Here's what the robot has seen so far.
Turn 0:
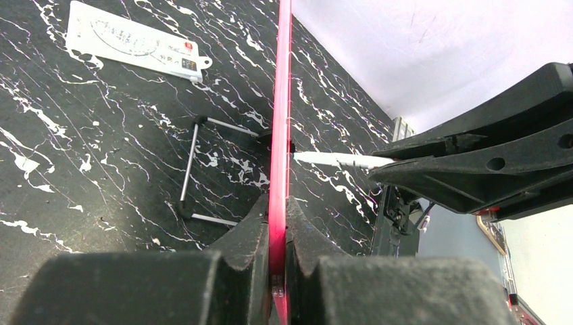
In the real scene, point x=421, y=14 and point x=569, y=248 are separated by 85.4 cm, point to point.
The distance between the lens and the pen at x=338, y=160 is 21.8 cm.
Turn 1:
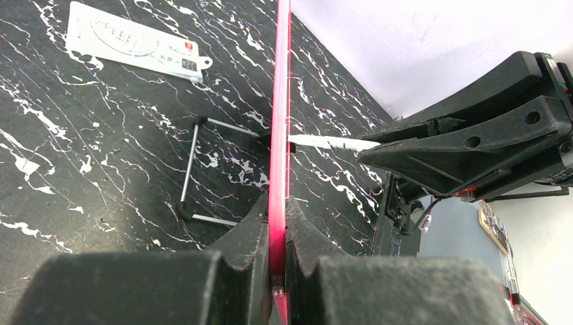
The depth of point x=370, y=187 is 61.2 cm.
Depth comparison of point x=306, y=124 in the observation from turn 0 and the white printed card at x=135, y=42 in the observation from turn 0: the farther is point x=306, y=124 in the observation from turn 0.
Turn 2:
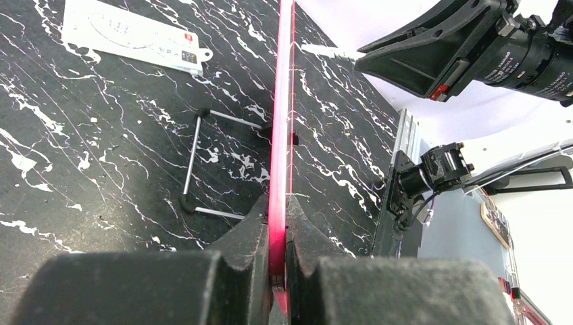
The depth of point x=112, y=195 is 31.0 cm.
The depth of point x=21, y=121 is 28.8 cm.
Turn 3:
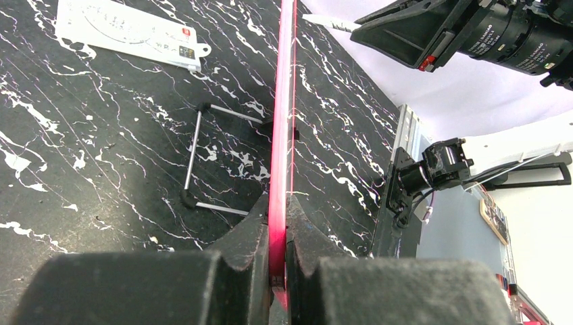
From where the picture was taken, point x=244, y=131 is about 44.8 cm away.
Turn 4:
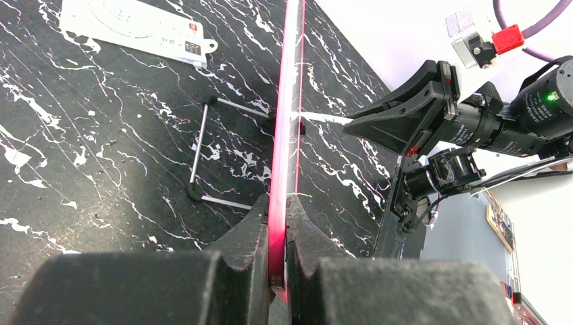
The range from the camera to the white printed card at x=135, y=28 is 38.4 cm.
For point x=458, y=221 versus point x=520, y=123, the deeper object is point x=458, y=221.
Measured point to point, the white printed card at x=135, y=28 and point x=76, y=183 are 22.3 cm apart.
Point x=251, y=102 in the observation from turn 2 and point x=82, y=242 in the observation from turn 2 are 31.0 cm apart.
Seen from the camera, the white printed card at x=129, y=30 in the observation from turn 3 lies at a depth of 39.3 cm.
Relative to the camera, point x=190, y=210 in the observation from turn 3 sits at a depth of 35.1 cm.
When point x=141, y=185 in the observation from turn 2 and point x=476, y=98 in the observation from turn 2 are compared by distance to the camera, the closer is point x=141, y=185 in the observation from turn 2.
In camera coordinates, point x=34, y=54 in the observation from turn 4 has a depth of 30.3 cm.
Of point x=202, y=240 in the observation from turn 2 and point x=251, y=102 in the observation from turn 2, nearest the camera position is point x=202, y=240 in the observation from turn 2.
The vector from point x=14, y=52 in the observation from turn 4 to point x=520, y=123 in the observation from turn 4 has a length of 51.4 cm.
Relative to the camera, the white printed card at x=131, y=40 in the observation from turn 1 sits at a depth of 41.6 cm.
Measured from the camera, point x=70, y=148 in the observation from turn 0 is 31.0 cm away.
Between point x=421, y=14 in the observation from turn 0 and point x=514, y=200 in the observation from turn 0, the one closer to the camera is point x=514, y=200 in the observation from turn 0.
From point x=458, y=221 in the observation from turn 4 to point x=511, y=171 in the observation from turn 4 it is 28.7 cm.
